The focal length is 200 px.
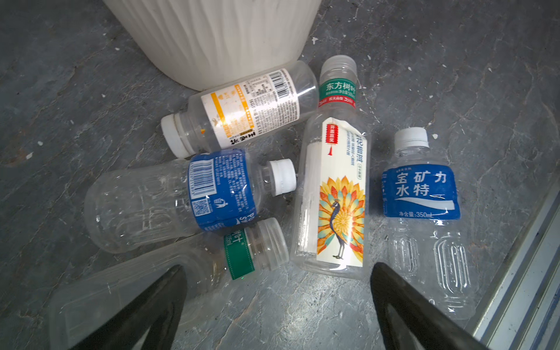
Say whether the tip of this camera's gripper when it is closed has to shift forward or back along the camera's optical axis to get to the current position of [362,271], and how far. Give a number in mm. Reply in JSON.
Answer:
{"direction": "forward", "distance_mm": 56}

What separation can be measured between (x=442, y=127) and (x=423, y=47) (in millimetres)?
120

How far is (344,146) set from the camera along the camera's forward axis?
17.0 centimetres

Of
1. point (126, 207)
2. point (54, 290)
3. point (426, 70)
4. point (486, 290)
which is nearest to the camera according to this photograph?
point (126, 207)

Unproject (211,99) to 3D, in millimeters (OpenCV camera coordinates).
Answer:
(-60, -54, 171)

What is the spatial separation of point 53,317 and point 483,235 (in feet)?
1.347

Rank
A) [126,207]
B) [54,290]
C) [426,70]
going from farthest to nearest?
[426,70] → [54,290] → [126,207]

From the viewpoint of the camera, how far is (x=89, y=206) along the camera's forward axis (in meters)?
0.138

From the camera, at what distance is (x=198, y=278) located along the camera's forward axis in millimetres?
189

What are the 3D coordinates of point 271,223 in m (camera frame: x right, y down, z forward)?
(-0.007, 0.047, 0.174)

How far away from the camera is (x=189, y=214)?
150 mm

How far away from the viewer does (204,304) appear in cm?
18.7

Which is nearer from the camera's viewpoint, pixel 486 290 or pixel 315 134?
pixel 315 134

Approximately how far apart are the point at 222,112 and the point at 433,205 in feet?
0.651

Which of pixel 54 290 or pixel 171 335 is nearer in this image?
pixel 171 335

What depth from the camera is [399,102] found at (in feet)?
0.871

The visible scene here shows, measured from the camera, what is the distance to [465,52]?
30.1 cm

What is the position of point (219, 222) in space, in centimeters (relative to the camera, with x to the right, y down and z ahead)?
(-4.9, 4.2, 15.8)

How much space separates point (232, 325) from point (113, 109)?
24.6 cm

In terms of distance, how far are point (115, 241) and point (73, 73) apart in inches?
7.89

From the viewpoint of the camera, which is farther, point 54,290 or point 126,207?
point 54,290

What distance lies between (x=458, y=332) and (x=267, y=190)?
0.445 ft

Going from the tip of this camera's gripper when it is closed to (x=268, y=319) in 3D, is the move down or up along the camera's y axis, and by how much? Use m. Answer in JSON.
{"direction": "down", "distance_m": 0.089}

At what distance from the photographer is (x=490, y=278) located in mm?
229

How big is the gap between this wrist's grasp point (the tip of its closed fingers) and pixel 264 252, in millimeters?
69

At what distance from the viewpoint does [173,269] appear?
0.087 meters

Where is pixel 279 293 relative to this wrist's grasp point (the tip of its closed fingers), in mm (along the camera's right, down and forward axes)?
(1, 69, 103)
